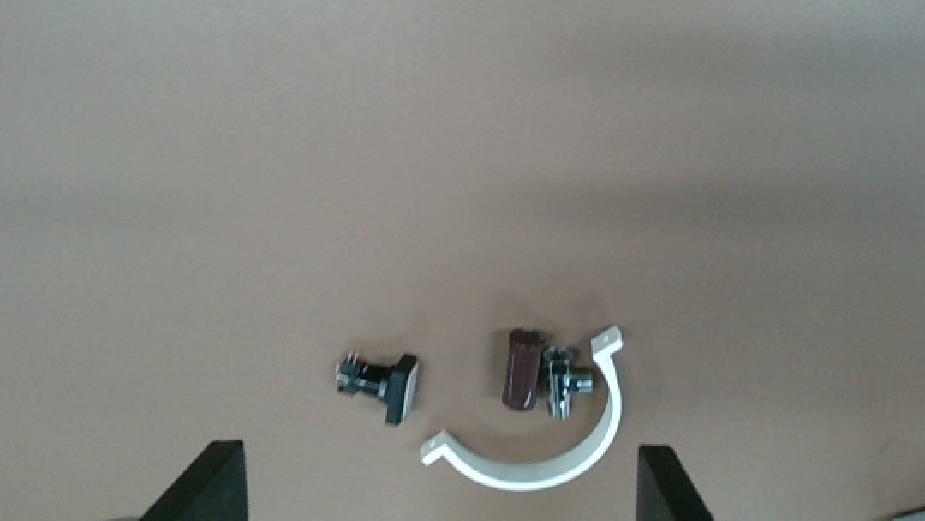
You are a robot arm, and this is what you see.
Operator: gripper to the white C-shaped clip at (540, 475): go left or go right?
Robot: right
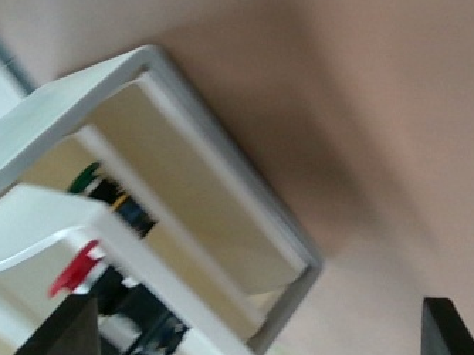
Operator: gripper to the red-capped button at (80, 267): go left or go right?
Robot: left
